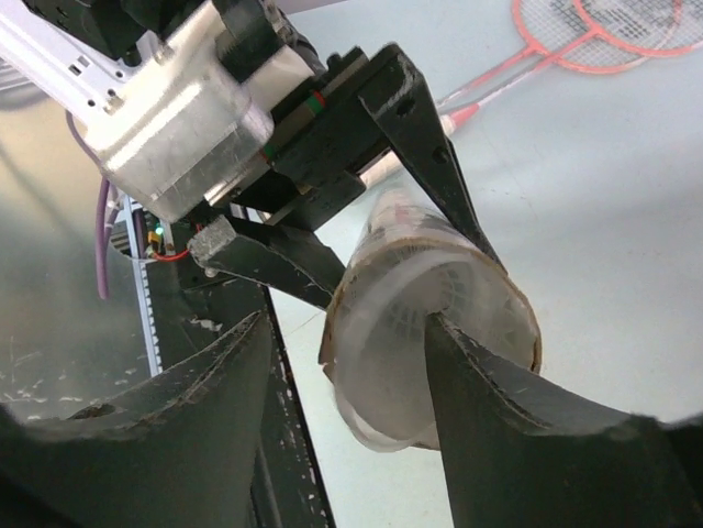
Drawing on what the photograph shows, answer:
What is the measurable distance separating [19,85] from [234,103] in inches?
26.56

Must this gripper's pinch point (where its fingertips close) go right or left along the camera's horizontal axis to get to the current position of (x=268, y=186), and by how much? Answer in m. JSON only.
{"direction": "left", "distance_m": 0.033}

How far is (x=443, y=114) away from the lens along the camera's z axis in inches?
22.98

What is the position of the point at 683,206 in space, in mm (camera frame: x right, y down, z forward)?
(381, -66, 542)

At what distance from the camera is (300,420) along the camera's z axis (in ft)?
1.50

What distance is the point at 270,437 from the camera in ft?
1.48

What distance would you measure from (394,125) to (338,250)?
1.178ft

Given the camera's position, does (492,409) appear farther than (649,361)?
No

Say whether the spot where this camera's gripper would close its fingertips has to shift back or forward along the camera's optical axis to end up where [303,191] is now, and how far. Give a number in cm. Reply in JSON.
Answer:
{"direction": "forward", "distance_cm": 7.0}

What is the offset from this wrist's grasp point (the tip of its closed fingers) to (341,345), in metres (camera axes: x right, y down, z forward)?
(-0.001, 0.007, -0.006)

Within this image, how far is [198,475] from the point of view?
0.265 ft

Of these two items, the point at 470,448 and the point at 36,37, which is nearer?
the point at 470,448

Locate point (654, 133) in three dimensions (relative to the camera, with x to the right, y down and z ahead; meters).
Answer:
(0.371, -0.160, 0.579)

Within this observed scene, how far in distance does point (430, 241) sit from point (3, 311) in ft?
1.76

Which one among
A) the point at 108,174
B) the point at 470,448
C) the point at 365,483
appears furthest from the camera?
the point at 365,483

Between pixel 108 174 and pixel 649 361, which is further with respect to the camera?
pixel 649 361

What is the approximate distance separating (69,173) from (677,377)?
0.71 m

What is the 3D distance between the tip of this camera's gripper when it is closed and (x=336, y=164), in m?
0.08

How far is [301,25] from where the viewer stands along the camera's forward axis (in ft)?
2.12

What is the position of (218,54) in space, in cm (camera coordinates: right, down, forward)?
(-3.3, -5.2, 11.6)

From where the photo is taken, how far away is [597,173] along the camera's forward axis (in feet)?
1.83

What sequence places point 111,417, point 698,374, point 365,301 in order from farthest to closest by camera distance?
point 698,374, point 365,301, point 111,417

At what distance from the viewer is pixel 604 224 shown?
0.53 metres

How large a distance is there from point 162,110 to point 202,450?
0.257 ft

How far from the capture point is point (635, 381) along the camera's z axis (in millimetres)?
471

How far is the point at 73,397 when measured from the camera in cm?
46.3

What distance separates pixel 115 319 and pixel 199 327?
9.1 cm
